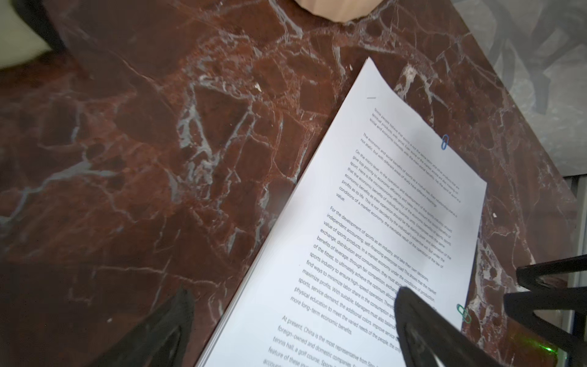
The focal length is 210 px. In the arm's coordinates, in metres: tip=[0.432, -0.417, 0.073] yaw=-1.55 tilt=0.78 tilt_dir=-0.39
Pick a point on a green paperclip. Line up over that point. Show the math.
Green paperclip: pixel (463, 312)
Going straight down, the gripper lands at: (264, 277)
Error right in the image ≈ 0.212 m
Error up in the image ≈ -0.047 m
Image right, in the arm's axes = (cos(yaw), sin(yaw)) = (cos(-1.55), sin(-1.55)) = (0.021, -1.000)
Image up, in the arm's axes = (-sin(yaw), cos(yaw)) = (1.000, 0.021)
Move = error right · image right + error up · image up = 0.212 · (0.021, -1.000) + (-0.047) · (1.000, 0.021) = (-0.043, -0.213) m
Goal = tip + move = (0.432, -0.417) + (-0.043, -0.213) = (0.389, -0.630) m
Length of the move = √((-0.043)² + (-0.213)²) = 0.217 m
Lined up before moving (within 0.02 m)? 0.217 ≥ 0.02, so no
